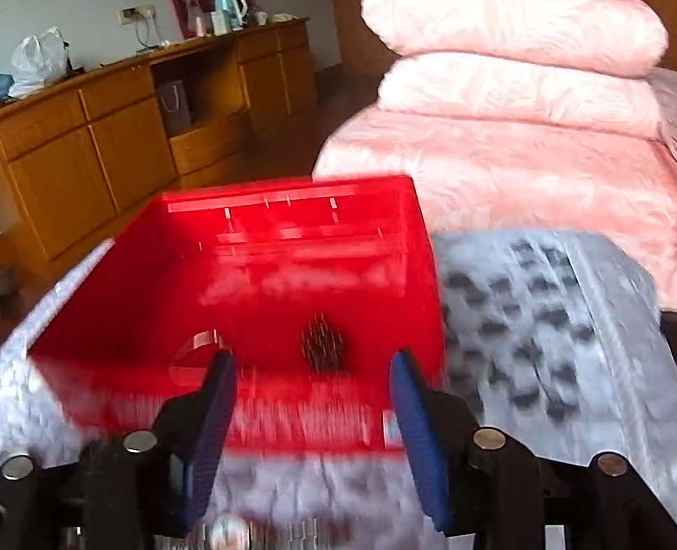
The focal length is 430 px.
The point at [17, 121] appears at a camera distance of 1.14 m.
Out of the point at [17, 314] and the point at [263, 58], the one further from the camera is the point at [263, 58].
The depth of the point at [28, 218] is 1.27 m.
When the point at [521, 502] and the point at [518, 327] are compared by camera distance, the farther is the point at [518, 327].
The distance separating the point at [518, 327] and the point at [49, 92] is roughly 1.65 m.
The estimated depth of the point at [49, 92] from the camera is 1.21 m.
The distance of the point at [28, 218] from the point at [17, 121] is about 0.36 m.
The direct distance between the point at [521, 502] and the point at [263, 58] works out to 2.62 m.
